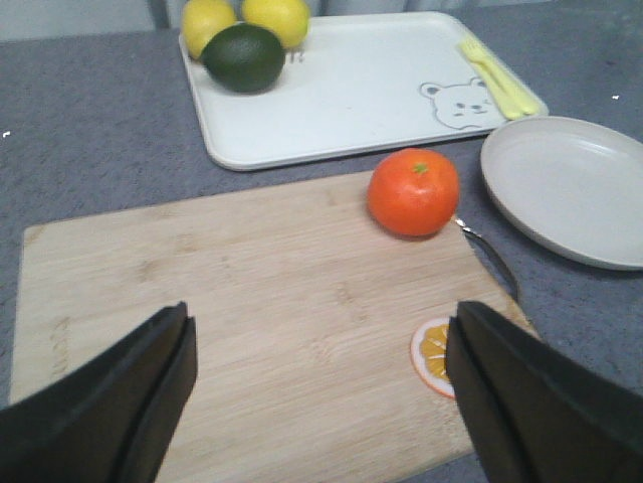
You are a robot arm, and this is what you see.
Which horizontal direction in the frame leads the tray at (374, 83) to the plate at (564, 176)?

right

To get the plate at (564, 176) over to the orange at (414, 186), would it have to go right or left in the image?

left

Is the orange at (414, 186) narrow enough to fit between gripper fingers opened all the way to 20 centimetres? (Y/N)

Y

